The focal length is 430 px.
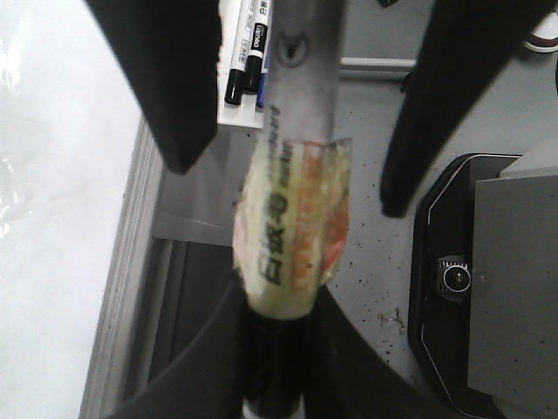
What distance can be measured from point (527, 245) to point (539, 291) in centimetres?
6.8

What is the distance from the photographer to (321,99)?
0.265 feet

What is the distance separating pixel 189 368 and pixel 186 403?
1.0 cm

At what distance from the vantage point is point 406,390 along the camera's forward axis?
6.9cm

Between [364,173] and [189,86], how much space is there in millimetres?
996

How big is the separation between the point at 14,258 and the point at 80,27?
0.12m

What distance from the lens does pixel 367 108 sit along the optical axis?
1.08 meters

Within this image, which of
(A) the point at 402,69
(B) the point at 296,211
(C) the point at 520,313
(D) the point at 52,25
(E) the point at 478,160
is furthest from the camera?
(A) the point at 402,69

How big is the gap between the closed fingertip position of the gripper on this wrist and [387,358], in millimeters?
943

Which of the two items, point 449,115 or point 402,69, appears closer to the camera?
point 449,115

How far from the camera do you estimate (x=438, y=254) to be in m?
0.86

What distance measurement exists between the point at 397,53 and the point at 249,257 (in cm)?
108.5

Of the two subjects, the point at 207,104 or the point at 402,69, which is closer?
the point at 207,104

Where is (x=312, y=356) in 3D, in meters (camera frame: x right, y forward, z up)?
(0.007, 0.090, -0.034)

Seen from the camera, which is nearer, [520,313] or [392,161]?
[392,161]

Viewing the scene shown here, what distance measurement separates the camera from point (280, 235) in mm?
88

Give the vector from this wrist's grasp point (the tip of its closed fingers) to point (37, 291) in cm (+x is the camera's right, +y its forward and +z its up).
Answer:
(-11.8, 9.6, -1.5)

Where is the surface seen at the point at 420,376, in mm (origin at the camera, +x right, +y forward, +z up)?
(307, 944, -401)

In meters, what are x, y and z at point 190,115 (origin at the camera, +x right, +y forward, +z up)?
(-0.018, 0.087, 0.015)

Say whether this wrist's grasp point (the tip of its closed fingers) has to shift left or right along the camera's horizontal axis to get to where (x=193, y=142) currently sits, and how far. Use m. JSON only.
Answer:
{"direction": "left", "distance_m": 0.018}

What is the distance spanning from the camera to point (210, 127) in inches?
3.82

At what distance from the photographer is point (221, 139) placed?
1.552 feet

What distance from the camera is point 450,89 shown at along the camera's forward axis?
62mm

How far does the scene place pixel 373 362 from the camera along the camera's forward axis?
77 millimetres

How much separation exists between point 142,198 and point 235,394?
7.47 inches

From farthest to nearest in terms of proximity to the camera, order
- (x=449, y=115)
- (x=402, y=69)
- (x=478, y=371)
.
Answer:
(x=402, y=69)
(x=478, y=371)
(x=449, y=115)

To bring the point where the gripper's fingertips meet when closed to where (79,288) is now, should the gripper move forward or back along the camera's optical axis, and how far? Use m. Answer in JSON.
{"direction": "forward", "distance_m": 0.108}
